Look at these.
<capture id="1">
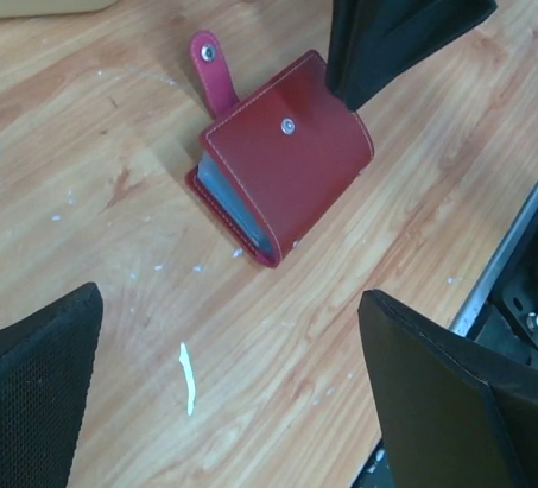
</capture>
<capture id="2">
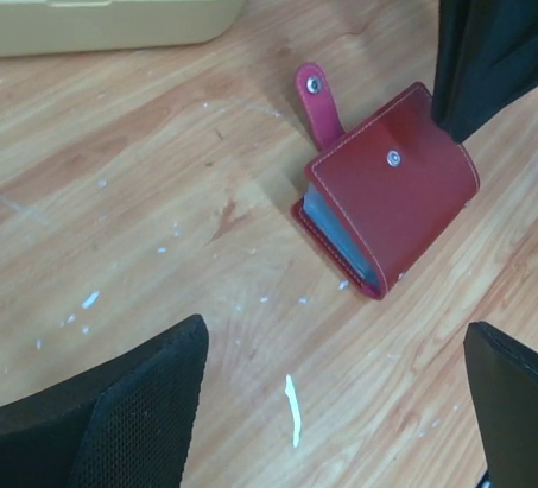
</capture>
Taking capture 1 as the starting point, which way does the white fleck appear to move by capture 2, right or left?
Right.
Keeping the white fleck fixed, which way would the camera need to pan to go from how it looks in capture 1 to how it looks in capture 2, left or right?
Left.
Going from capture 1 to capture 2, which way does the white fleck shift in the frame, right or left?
Right.
